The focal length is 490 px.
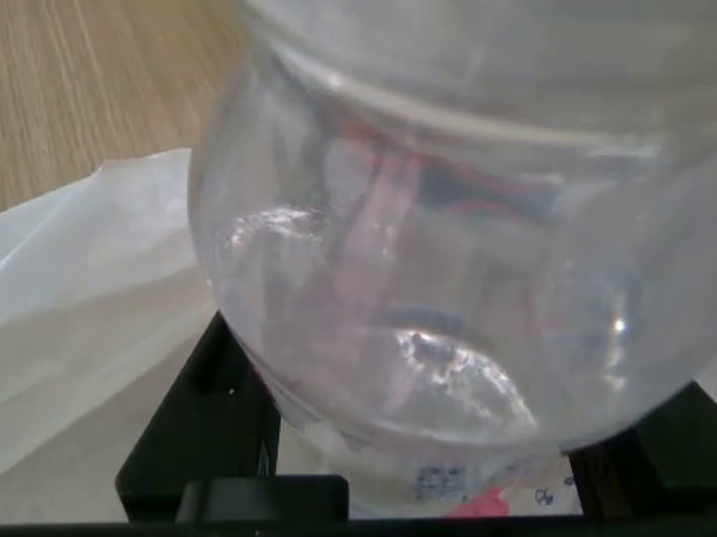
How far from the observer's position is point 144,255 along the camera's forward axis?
0.588ft

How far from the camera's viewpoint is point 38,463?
214mm

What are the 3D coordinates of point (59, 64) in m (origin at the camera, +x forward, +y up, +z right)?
(0.332, 0.140, -0.204)

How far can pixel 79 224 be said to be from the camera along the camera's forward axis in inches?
6.40

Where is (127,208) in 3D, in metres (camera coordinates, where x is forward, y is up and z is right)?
(0.172, 0.021, -0.081)

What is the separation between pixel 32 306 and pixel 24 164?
0.180 m

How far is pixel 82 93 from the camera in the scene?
32.2cm

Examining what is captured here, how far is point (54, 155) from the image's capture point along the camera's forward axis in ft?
0.982

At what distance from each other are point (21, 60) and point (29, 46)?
0.52 inches

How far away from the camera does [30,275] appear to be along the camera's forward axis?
0.159 meters

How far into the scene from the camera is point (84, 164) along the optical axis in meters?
0.297

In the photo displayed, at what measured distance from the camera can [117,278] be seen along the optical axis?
0.174m

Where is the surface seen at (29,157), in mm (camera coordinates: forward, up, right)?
(299, 68, -202)

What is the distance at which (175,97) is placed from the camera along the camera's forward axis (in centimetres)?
32.0
